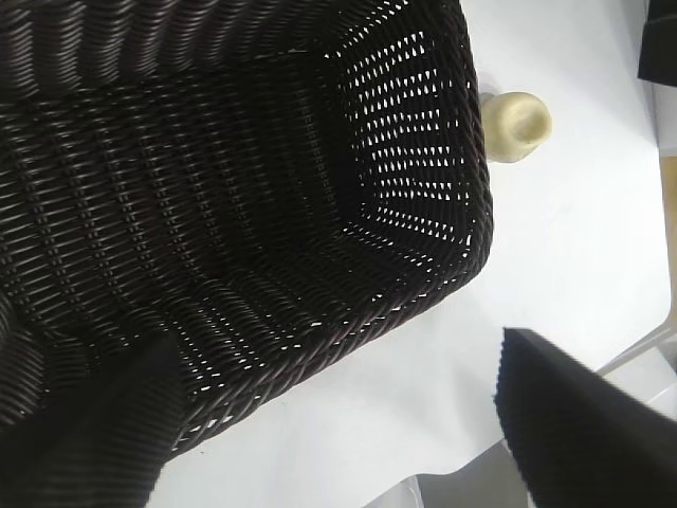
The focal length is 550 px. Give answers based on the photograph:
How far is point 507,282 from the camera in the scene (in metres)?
0.501

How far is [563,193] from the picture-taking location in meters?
0.533

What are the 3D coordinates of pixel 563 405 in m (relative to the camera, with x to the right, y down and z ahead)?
(0.039, 0.029, 0.093)

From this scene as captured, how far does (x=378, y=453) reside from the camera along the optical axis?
429 millimetres

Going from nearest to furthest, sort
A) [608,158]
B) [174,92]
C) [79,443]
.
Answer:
1. [79,443]
2. [174,92]
3. [608,158]

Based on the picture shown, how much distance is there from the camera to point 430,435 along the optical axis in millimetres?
460

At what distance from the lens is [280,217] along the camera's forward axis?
33.9cm

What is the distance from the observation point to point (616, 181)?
0.579 meters

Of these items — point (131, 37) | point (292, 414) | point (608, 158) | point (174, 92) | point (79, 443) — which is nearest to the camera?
point (79, 443)

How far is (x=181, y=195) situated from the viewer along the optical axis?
0.998 feet

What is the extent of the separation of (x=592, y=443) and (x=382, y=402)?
0.359m

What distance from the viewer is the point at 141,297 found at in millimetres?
302

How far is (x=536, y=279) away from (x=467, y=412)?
14.6cm

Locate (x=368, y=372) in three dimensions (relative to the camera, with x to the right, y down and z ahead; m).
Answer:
(0.025, 0.105, 0.419)

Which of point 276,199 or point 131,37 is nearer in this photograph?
point 131,37

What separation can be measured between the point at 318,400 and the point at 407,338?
9.2 centimetres

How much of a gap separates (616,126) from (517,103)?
191mm

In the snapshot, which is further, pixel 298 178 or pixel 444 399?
pixel 444 399

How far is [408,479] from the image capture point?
0.450m

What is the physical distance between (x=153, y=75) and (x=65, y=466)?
0.801 ft

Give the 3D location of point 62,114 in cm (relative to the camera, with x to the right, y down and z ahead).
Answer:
(-13.8, -6.2, 27.3)

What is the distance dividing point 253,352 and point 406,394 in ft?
0.768
